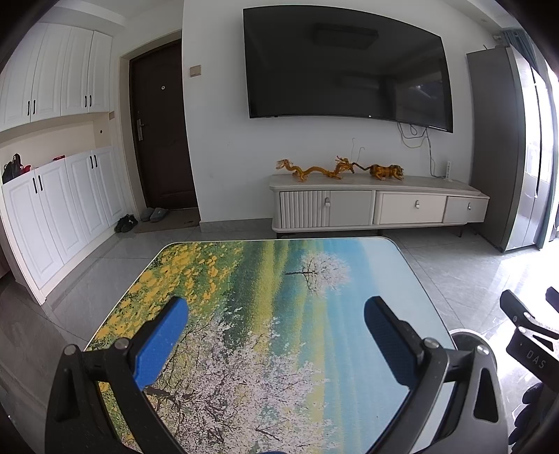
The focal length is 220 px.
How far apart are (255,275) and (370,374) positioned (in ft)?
0.88

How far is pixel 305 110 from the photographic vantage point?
1191 millimetres

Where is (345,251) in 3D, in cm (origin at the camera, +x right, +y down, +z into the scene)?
(14.9, 3.6, 44.8)

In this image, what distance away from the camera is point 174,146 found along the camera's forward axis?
194.5cm

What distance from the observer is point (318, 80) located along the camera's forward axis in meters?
1.08

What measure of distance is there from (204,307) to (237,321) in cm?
6.8

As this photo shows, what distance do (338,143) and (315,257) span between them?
1.15 metres

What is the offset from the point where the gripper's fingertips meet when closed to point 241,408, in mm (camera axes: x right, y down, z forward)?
(-39, 158, 48)

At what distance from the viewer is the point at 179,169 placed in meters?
2.06

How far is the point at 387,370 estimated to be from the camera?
0.20 meters

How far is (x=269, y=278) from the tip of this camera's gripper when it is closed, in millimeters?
265

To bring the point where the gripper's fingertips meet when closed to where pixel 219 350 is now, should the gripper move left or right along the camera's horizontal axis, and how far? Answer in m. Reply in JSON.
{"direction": "left", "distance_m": 0.077}

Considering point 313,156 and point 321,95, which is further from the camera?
point 313,156

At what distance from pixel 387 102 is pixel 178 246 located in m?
1.51

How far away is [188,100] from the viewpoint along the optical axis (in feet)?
4.02

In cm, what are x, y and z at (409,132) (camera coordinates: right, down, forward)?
(99.7, -77.2, 125.2)

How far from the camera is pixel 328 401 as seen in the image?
0.591 ft

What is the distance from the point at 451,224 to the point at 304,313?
162.7 centimetres

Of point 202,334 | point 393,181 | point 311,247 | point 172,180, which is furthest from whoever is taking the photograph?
point 172,180

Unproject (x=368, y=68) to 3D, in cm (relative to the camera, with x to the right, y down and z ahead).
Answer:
(61.5, -111.5, 100.9)

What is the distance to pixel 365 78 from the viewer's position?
1.05 meters

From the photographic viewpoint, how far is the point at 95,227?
5.091 ft

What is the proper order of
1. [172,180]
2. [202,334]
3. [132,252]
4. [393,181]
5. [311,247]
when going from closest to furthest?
[202,334] → [311,247] → [393,181] → [132,252] → [172,180]

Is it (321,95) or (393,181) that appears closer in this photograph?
(321,95)

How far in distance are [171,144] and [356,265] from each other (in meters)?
2.25

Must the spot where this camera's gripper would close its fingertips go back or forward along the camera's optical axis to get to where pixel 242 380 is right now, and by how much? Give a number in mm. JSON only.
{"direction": "forward", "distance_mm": 83}
